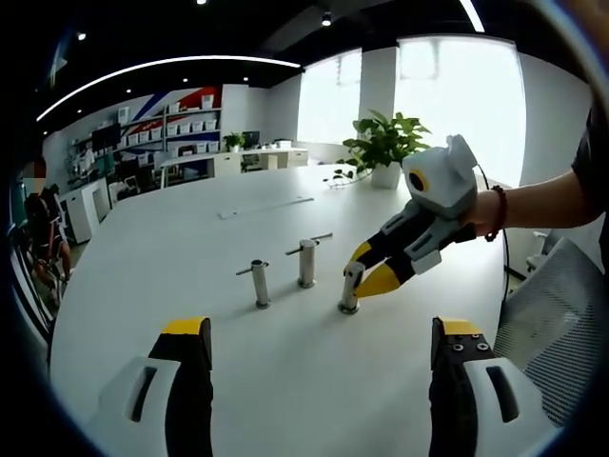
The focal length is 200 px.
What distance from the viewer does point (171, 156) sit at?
3.439 m

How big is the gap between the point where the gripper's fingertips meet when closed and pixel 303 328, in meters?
0.106

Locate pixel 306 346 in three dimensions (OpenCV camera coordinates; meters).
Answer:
(-0.010, 0.118, 0.186)

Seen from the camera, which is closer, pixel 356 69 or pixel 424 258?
pixel 424 258

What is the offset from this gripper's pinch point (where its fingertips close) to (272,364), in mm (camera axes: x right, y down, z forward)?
(-46, 69, 47)

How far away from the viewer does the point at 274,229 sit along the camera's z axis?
426mm

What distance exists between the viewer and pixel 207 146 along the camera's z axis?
4.064 metres

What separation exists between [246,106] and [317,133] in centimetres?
244.7

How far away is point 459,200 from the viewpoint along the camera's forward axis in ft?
0.526

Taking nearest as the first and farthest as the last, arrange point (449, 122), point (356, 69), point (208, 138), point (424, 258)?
point (424, 258) < point (449, 122) < point (356, 69) < point (208, 138)

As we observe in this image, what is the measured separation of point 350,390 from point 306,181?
83.4 cm

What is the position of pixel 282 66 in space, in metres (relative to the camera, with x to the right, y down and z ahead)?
(-0.818, -3.984, 3.588)

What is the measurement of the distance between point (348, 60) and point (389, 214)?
3.722 m

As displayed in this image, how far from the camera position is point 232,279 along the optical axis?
27.3 cm

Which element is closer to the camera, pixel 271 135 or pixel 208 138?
pixel 208 138

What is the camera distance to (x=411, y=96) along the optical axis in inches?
80.66

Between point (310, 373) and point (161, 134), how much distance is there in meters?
5.253

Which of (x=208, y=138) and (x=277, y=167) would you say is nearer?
(x=277, y=167)

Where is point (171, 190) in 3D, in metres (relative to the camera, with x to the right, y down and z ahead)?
(-0.653, -0.186, 0.729)

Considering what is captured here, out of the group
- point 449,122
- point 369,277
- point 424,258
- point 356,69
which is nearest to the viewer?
point 424,258

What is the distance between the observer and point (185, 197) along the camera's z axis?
62.5 centimetres

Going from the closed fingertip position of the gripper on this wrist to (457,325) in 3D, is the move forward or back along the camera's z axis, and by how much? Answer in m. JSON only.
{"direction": "back", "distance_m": 0.035}

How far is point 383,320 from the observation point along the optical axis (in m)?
0.220

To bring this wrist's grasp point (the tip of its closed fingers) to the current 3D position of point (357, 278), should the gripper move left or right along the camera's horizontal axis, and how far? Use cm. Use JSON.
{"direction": "right", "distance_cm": 4.1}

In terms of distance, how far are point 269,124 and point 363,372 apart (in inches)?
231.26

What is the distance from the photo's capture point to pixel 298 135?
13.757 feet

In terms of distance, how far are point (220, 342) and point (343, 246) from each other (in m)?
0.272
